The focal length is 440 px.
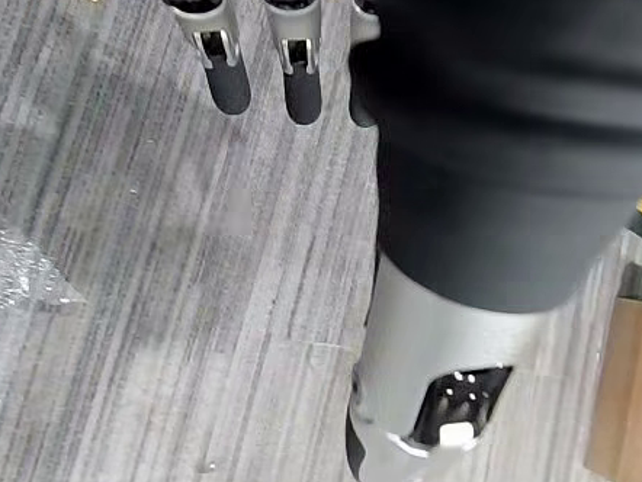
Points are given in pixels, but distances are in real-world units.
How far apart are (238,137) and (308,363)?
1.157 feet

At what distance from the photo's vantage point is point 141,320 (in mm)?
567

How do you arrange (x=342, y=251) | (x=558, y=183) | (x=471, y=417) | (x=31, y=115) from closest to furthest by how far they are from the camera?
(x=558, y=183) < (x=471, y=417) < (x=31, y=115) < (x=342, y=251)

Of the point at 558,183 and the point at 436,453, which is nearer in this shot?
the point at 558,183

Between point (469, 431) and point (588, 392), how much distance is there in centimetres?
140.9

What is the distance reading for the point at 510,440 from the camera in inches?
39.38

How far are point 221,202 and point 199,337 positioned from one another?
182mm

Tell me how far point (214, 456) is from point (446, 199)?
65.3 centimetres

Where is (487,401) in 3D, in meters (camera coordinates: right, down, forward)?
(0.031, 0.030, 0.080)

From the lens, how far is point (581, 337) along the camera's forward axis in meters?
1.17

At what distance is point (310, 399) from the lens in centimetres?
69.0

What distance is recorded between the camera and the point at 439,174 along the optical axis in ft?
0.20

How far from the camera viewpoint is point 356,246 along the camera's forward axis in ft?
2.35

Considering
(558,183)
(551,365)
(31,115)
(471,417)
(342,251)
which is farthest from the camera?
(551,365)

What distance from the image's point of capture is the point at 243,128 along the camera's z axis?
1.996ft

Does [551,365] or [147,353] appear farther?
[551,365]

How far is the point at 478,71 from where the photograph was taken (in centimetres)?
5.2

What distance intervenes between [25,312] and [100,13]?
350 mm

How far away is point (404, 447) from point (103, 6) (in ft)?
1.95

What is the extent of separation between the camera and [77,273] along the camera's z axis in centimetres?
53.3

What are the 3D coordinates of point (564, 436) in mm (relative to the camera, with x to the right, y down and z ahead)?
(657, 524, 1147)

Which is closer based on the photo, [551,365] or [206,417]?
[206,417]

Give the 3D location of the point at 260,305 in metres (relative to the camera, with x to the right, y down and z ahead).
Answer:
(-0.083, 0.091, 0.637)
